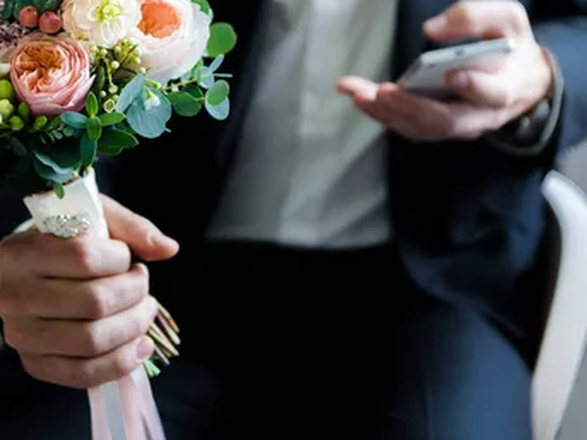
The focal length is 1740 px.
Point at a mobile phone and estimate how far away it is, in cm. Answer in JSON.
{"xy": [452, 60], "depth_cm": 116.3}
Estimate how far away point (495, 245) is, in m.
1.300
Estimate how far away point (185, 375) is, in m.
1.256
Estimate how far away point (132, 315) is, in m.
1.098
